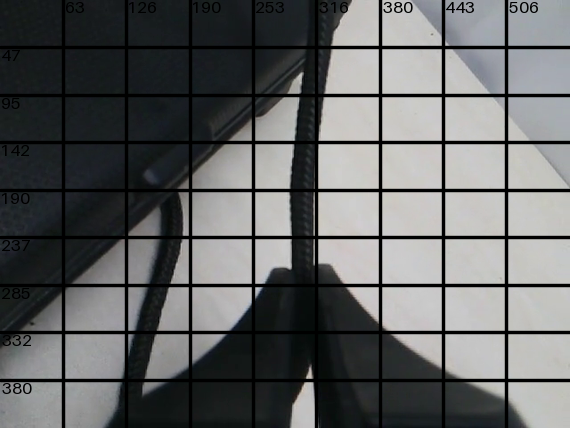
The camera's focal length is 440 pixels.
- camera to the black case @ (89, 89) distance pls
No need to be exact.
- 12 cm.
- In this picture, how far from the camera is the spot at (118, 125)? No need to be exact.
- 12 cm.
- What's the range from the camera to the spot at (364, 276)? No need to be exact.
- 22 cm.
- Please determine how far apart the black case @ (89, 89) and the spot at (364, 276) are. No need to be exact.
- 15 cm.
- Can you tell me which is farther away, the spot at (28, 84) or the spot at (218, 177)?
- The spot at (218, 177).
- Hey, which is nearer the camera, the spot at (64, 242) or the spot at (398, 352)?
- The spot at (398, 352).
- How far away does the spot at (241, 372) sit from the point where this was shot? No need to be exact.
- 7 cm.
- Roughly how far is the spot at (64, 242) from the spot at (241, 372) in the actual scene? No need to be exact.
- 6 cm.
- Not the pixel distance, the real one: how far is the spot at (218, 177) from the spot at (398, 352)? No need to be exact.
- 14 cm.
